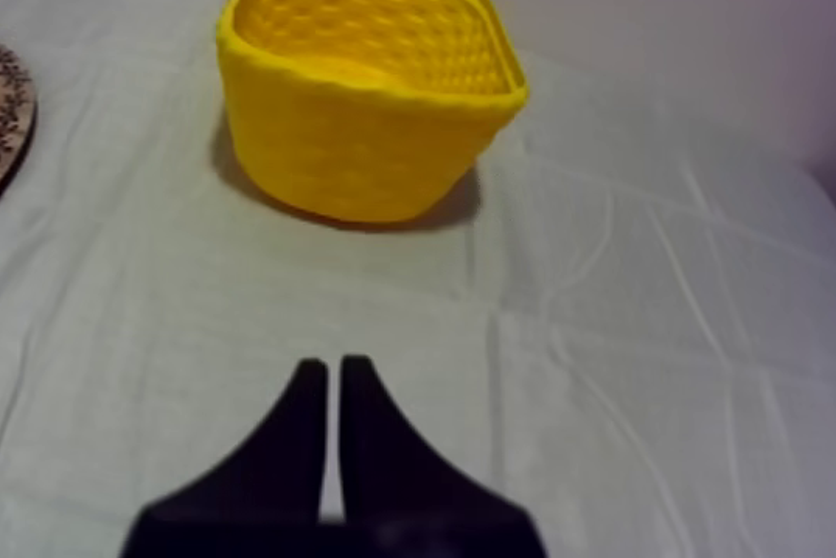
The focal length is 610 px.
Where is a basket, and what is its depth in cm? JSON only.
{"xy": [364, 95], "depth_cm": 28.7}
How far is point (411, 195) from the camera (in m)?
0.356
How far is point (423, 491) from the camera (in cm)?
8.0
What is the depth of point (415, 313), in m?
0.343
